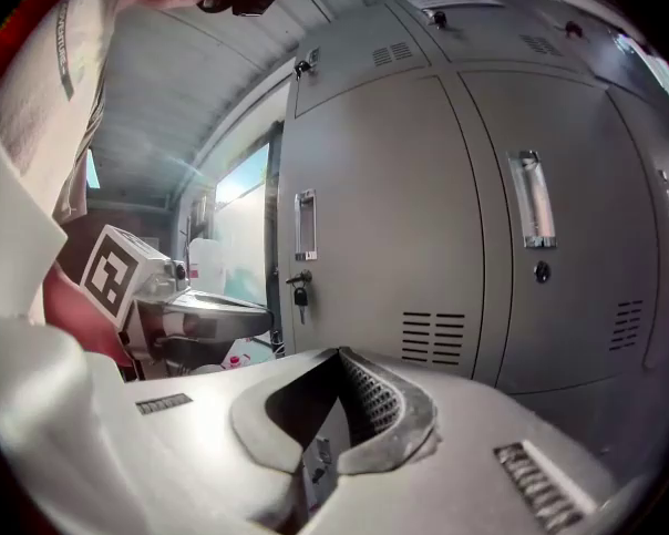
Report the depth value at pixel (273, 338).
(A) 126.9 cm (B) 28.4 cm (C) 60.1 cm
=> (A)
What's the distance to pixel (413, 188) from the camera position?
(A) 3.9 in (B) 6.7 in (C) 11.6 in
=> (B)
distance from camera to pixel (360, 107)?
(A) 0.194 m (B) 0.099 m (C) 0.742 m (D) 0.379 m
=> (A)
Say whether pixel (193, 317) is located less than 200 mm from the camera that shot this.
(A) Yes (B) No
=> (A)
